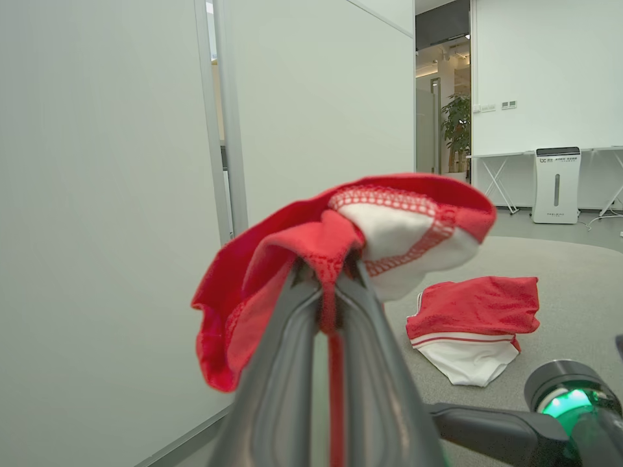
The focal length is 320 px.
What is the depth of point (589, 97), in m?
2.636
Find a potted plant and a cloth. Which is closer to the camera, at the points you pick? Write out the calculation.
Potted plant: at (461, 117), depth: about 384.1 cm
Cloth: at (469, 320), depth: about 46.1 cm
Compare the depths: 46.1 < 384.1
Closer to the camera: cloth
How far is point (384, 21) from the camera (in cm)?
110.4
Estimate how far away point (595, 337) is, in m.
0.491
